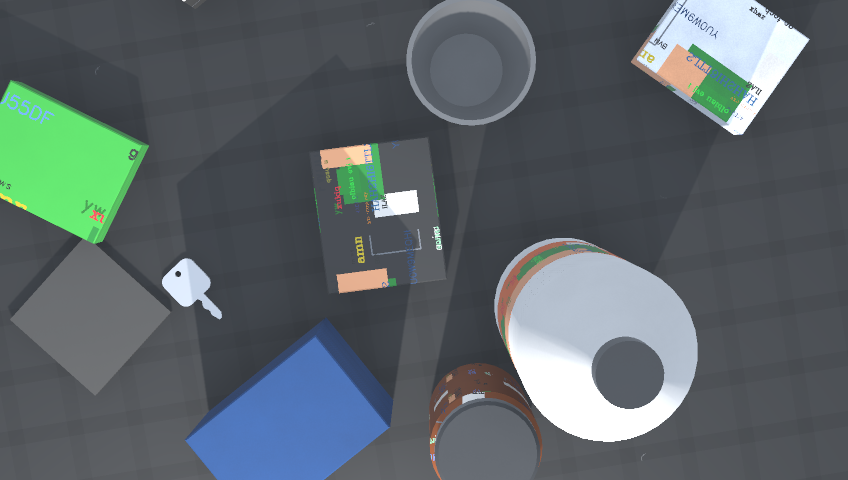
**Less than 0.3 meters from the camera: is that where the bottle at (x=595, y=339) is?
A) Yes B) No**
B

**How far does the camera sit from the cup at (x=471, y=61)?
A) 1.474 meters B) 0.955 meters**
B

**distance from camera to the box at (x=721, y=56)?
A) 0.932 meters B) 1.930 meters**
A

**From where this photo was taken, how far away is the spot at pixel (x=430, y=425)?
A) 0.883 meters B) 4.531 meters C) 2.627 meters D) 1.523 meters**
A

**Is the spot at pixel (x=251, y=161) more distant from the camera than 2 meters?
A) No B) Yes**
A

